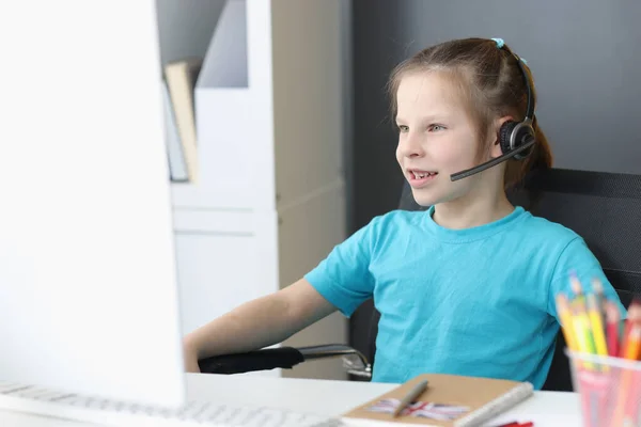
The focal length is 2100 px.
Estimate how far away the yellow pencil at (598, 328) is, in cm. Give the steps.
Opposite edges: (593, 293), (600, 356)
True size across the line of sight ≈ 7.1 cm
Size in pixels = √((600 − 593)² + (356 − 293)²) = 63 px
Distance = focal length × true size ÷ size in pixels = 2100 × 7.1 ÷ 63 = 236.7 cm
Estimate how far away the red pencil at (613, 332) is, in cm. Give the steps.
Opposite edges: (611, 301), (614, 356)
True size across the line of sight ≈ 6.1 cm
Size in pixels = √((614 − 611)² + (356 − 301)²) = 55 px
Distance = focal length × true size ÷ size in pixels = 2100 × 6.1 ÷ 55 = 232.9 cm
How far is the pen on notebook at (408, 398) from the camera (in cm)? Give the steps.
Opposite edges: (427, 380), (393, 416)
True size across the line of sight ≈ 6.2 cm
Size in pixels = √((427 − 393)² + (416 − 380)²) = 50 px
Distance = focal length × true size ÷ size in pixels = 2100 × 6.2 ÷ 50 = 260.4 cm
